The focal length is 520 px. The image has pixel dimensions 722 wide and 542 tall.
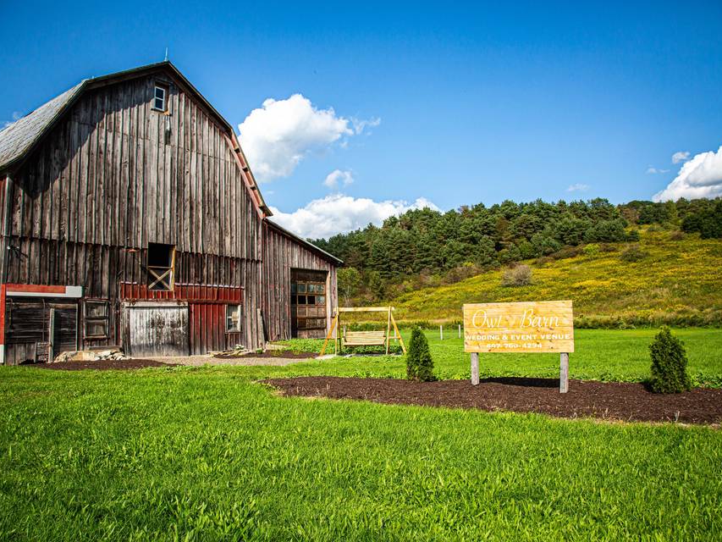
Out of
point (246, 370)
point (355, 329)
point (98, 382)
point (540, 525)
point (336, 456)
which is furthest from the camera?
point (355, 329)

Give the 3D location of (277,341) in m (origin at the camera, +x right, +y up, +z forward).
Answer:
(-4.43, -3.74, 27.68)

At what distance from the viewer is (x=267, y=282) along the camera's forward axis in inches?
1097

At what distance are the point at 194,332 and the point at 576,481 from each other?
20986mm

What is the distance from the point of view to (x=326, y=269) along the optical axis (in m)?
31.6

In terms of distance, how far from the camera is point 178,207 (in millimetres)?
23340

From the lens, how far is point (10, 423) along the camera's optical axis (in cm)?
715

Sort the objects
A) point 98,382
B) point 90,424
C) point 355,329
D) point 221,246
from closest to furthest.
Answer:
point 90,424 < point 98,382 < point 221,246 < point 355,329

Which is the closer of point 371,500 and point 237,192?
point 371,500

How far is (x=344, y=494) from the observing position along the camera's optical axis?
4529mm

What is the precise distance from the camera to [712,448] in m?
5.95

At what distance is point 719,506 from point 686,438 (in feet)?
8.25

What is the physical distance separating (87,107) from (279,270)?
1200 centimetres

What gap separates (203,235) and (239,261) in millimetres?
2369

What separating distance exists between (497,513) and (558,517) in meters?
0.46

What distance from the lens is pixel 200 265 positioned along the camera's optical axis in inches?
943

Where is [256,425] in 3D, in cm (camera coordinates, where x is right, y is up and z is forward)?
(-143, -213, 722)

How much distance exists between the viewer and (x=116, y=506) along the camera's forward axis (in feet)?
14.0

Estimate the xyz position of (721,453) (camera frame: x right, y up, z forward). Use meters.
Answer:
(3.97, -2.01, 5.72)

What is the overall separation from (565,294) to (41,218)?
56648 mm

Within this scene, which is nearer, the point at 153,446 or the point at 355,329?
the point at 153,446

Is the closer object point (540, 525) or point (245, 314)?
point (540, 525)

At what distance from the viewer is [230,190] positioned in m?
25.5
